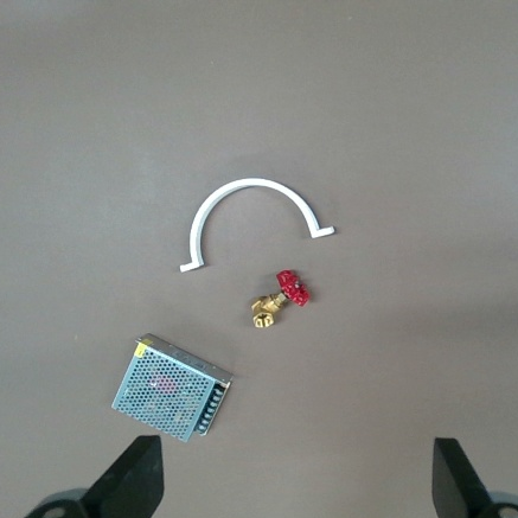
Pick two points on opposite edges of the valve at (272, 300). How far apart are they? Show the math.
True size ≈ 7.3 cm
Edge pixels: (253, 312), (301, 282)
Size in the image = sqrt((301 - 253)^2 + (312 - 282)^2) = 57 px
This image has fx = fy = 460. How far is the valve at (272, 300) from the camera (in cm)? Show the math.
Distance = focal length * true size / size in the image = 460 * 7.3 / 57 = 58.9 cm
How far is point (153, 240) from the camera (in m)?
0.60
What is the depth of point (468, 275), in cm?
59.4
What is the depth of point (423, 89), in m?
0.56
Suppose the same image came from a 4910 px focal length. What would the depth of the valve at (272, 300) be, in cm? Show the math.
Distance = focal length * true size / size in the image = 4910 * 7.3 / 57 = 628.8 cm
